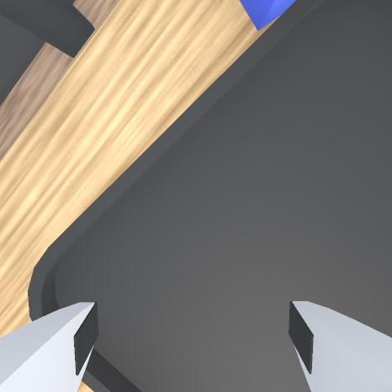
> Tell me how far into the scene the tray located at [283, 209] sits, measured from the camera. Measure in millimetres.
The depth is 170 millimetres.
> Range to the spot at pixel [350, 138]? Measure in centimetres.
Roughly 16.3 centimetres from the viewpoint.
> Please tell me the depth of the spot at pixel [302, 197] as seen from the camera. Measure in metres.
Depth: 0.168 metres.
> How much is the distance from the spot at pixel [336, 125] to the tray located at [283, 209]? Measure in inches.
1.9 inches or so.
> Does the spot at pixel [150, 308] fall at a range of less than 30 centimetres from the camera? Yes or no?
Yes
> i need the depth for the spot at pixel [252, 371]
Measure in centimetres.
18.7 centimetres or so.
